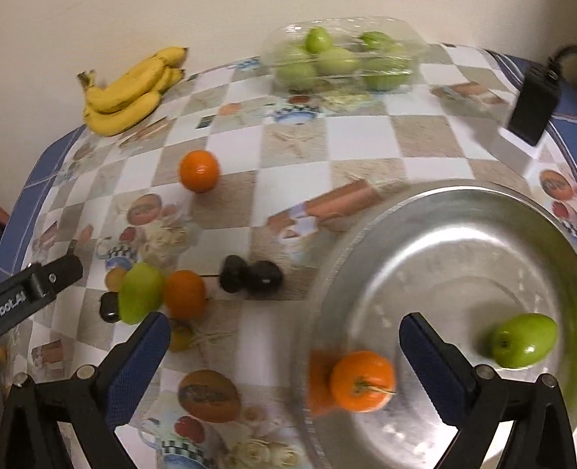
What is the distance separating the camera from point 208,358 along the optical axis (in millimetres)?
181

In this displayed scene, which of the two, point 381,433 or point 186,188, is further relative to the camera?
point 186,188

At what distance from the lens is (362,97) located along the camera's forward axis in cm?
26.9

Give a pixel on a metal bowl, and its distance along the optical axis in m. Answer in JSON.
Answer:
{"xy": [505, 221], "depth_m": 0.158}

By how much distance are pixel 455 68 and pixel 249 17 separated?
0.315m

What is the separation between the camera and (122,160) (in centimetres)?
32.3

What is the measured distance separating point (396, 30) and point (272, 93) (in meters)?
0.200

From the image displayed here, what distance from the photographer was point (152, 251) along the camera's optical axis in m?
0.238

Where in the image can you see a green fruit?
(525, 340)

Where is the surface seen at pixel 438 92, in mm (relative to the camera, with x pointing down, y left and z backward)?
(-168, -179, -253)

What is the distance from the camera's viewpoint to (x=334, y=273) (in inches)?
6.19

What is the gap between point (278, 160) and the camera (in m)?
0.250

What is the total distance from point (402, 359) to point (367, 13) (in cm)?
43.8

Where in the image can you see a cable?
[575, 50]

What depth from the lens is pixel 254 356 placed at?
0.175m

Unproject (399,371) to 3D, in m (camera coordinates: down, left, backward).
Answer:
(0.088, -0.072, -0.148)

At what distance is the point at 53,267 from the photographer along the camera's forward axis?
0.373 feet

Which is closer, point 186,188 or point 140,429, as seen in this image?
point 140,429

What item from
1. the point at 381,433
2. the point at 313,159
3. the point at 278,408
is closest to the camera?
the point at 381,433

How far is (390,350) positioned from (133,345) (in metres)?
0.149
